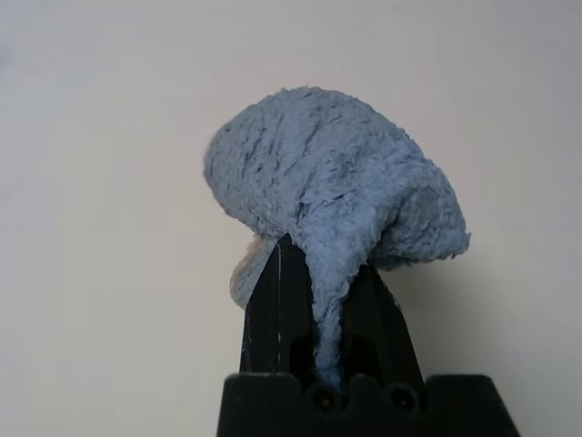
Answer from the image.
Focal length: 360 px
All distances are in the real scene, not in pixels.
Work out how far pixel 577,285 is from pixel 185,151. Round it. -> 31 centimeters.
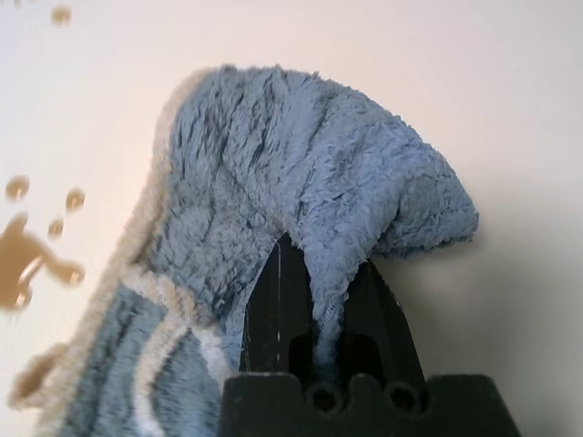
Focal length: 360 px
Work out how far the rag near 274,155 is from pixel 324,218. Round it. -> 3 centimeters.
